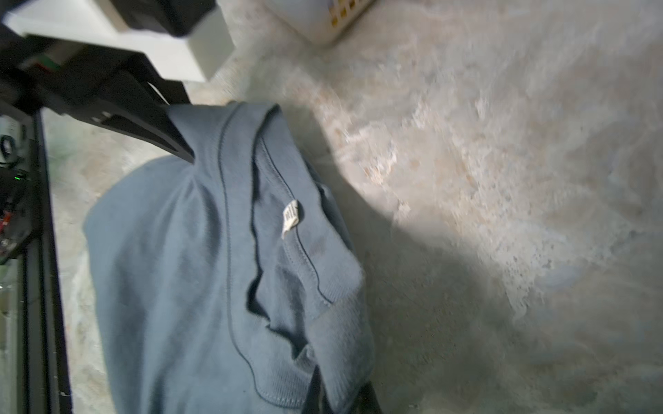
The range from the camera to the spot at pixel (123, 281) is 22 cm.
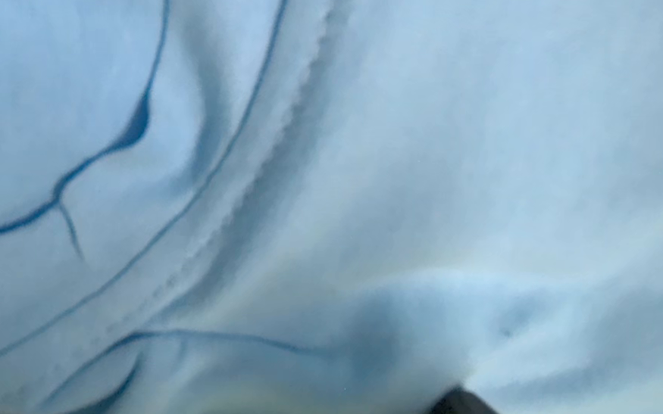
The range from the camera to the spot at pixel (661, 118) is 9 cm.
